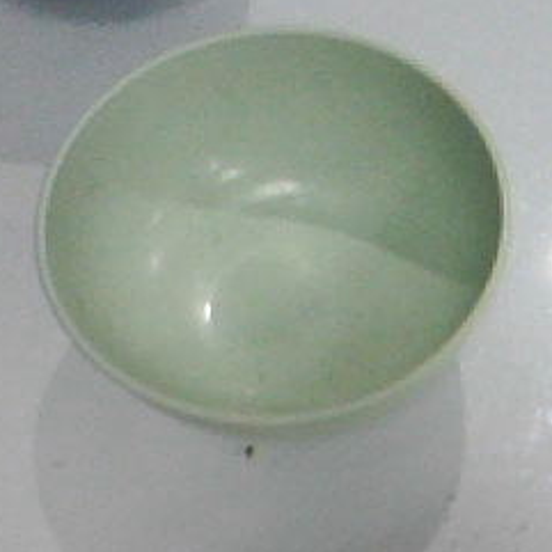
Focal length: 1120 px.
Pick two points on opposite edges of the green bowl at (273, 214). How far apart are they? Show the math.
Actual size ≈ 12.9 cm
Opposite edges: (40, 231), (500, 231)
Size in the image = 500 − 40 = 460 px
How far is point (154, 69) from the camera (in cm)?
33.4
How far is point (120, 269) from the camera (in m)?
0.35
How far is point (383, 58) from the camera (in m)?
0.33
